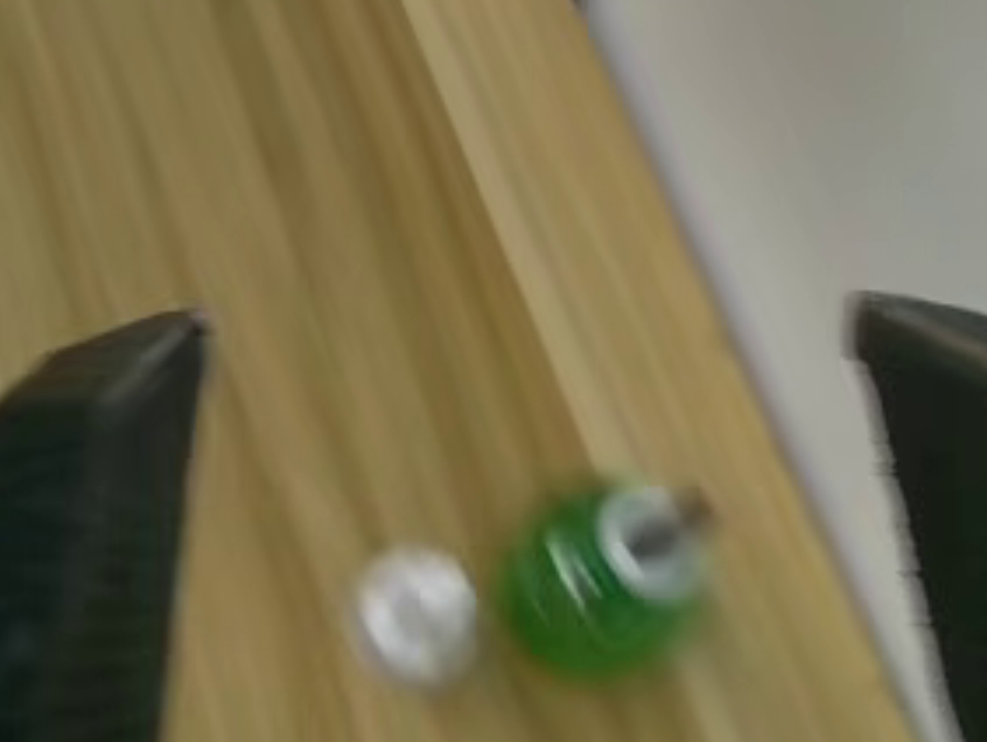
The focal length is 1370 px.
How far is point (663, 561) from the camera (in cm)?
30.1
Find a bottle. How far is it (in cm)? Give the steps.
Position in the image: (600, 579)
Edges: (502, 581), (705, 581)
Apparent size = 705 - 502 = 203 px
Physical size ~ 4.8 cm
Distance = focal length * physical size / apparent size = 1370 * 4.8 / 203 = 32.4 cm
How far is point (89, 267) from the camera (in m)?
0.351
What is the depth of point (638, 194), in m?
0.399
